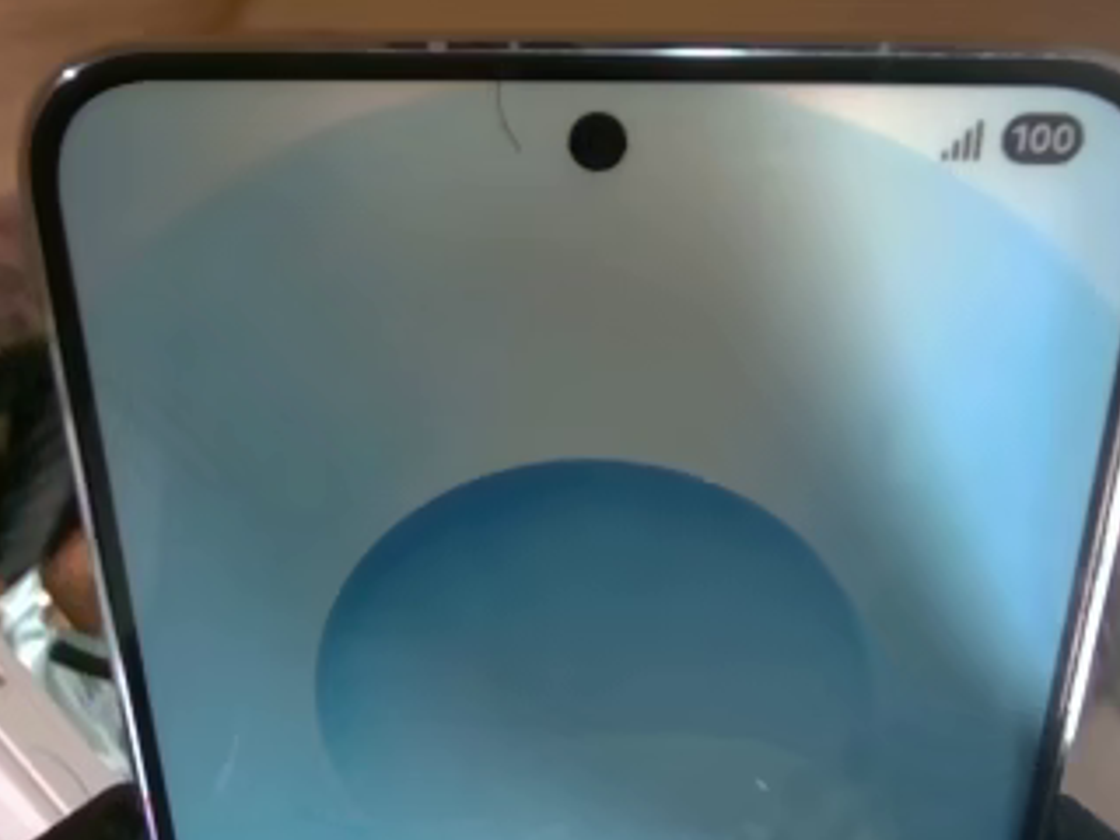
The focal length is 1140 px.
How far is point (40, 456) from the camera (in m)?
1.711
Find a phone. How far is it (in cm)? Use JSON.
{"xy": [603, 355], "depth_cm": 7.6}
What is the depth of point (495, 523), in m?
0.081
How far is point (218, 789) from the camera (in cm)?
9.0
